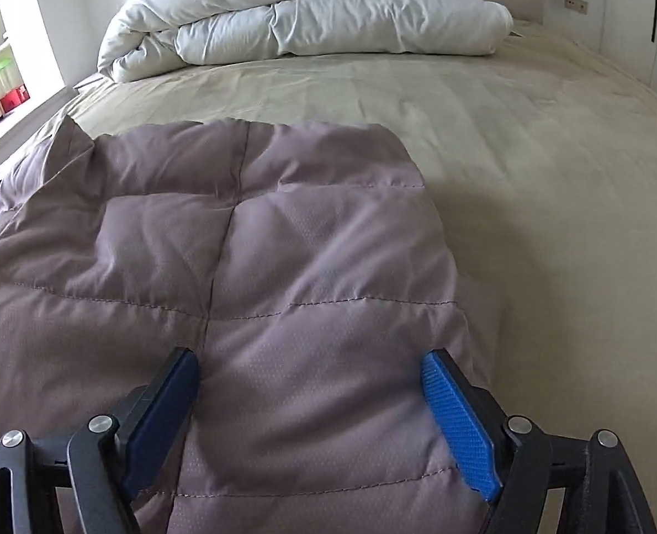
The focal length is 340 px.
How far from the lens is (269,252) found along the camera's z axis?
0.139 meters

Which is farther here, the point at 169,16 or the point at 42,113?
the point at 42,113

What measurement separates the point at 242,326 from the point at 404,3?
25.34 inches

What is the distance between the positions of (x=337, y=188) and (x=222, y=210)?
0.188 ft

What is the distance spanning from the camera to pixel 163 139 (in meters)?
0.183

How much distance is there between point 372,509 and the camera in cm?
8.2

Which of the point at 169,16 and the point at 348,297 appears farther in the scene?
the point at 169,16

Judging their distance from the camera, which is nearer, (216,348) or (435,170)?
(216,348)

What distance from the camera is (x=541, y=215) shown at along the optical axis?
0.769ft

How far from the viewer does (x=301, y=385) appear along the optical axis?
4.19 inches

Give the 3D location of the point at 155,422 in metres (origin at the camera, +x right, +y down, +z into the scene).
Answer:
(-0.044, 0.040, 0.073)

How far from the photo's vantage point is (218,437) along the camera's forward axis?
98mm

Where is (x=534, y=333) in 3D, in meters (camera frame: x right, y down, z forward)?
(0.120, 0.038, 0.170)

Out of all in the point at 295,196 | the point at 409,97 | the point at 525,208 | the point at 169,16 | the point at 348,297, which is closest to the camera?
the point at 348,297

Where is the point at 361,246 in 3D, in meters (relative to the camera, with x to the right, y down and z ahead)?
(0.013, -0.009, 0.139)

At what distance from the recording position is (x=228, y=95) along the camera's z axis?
453mm

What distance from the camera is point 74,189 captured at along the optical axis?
0.154 metres

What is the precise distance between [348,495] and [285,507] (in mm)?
19

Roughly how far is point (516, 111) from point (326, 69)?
0.306 m

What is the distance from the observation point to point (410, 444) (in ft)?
0.311

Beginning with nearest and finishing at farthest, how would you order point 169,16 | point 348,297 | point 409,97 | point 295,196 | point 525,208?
point 348,297
point 295,196
point 525,208
point 409,97
point 169,16

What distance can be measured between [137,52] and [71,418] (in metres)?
0.819
